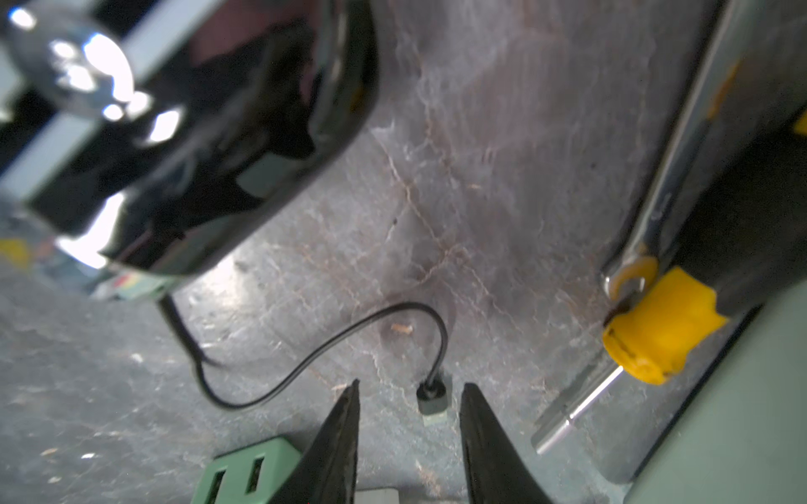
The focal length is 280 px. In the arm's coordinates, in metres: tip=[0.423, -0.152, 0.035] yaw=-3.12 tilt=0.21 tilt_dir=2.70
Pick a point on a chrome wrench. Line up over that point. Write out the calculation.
Chrome wrench: pixel (654, 209)
Where the gripper would land: (397, 348)
Error right in the picture ~ 0.087 m
Error up in the picture ~ 0.052 m
Picture right, in the arm's axes = (cos(yaw), sin(yaw)) = (cos(-3.12), sin(-3.12)) = (-1.000, -0.022)
Picture up, in the arm's axes = (-sin(yaw), cos(yaw)) = (0.022, -1.000)
Move = error right * picture right + error up * picture up = 0.087 * (-1.000, -0.022) + 0.052 * (0.022, -1.000) = (-0.086, -0.054) m
Goal = tip + move = (0.423, -0.152) + (-0.086, -0.054) = (0.337, -0.206) m
Distance to move = sqrt((-0.086)**2 + (-0.054)**2) = 0.102 m
Already lined up (within 0.02 m)? 0.102 >= 0.02, so no
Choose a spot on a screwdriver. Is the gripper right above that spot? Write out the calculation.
Screwdriver: pixel (659, 327)
Where the gripper would land: (397, 348)
Error right in the picture ~ 0.095 m
Error up in the picture ~ 0.013 m
Picture right, in the arm's axes = (cos(yaw), sin(yaw)) = (cos(-3.12), sin(-3.12)) = (-1.000, -0.022)
Picture up, in the arm's axes = (-sin(yaw), cos(yaw)) = (0.022, -1.000)
Move = error right * picture right + error up * picture up = 0.095 * (-1.000, -0.022) + 0.013 * (0.022, -1.000) = (-0.095, -0.015) m
Goal = tip + move = (0.423, -0.152) + (-0.095, -0.015) = (0.328, -0.167) m
Distance to move = sqrt((-0.095)**2 + (-0.015)**2) = 0.096 m
Lined up (within 0.02 m)? 0.096 >= 0.02, so no
